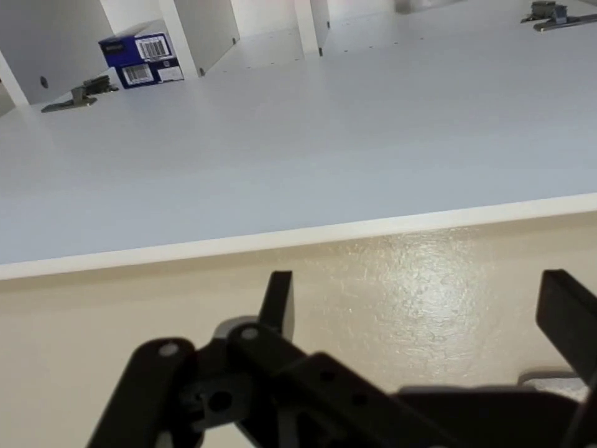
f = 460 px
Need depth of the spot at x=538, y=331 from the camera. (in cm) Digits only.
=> 37.6
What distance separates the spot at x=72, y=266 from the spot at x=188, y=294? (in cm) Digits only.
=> 11.0
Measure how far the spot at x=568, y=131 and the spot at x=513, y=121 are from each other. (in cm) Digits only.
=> 3.9
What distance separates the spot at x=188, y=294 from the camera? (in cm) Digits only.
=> 39.2
